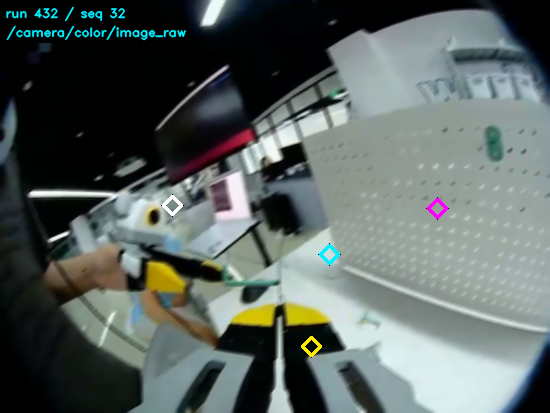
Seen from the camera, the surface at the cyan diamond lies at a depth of 596 mm.
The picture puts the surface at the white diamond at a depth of 4792 mm.
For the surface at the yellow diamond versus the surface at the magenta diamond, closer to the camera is the surface at the yellow diamond.
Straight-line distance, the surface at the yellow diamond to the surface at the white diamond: 5547 mm.
